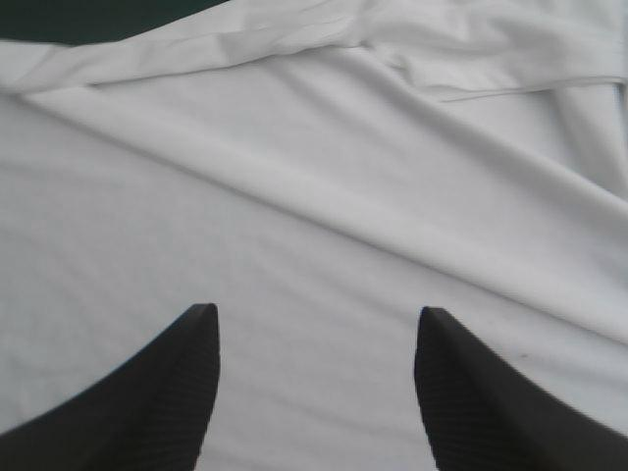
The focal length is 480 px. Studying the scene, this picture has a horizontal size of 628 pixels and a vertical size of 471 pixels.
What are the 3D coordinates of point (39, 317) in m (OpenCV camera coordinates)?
(-0.183, 0.070, 0.329)

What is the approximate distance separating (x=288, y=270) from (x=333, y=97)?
12.2cm

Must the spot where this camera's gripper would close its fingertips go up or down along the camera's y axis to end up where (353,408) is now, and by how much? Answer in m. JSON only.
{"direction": "down", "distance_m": 0.089}

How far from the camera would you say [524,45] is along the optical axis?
1.072 feet

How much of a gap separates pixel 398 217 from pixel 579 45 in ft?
0.541

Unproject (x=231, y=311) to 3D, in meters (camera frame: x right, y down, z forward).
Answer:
(-0.053, 0.064, 0.315)

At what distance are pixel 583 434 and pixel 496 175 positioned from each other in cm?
26.6

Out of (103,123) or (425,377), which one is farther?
(103,123)

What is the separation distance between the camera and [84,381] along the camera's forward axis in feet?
1.048

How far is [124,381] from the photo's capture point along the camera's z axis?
0.083 meters

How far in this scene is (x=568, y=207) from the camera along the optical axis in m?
0.308

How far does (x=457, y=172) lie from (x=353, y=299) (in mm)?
108

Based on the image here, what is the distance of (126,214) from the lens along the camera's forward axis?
33.3cm

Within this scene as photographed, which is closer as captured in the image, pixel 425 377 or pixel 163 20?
pixel 425 377

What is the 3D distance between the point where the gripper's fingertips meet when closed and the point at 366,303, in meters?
0.193

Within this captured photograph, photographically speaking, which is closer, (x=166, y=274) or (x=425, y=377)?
(x=425, y=377)

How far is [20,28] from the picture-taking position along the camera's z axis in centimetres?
36.5

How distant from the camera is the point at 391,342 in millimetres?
307

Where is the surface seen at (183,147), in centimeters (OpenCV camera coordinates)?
(-8.9, -4.5, 33.5)

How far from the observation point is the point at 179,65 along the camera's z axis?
0.350 metres

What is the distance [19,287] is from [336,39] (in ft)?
0.907

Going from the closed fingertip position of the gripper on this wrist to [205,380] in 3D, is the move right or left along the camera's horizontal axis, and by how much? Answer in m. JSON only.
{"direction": "left", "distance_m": 0.025}

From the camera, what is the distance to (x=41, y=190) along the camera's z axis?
341 millimetres

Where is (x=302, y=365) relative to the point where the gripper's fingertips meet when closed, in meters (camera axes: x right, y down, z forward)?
(-0.008, 0.064, 0.185)

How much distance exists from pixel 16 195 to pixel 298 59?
0.220 m
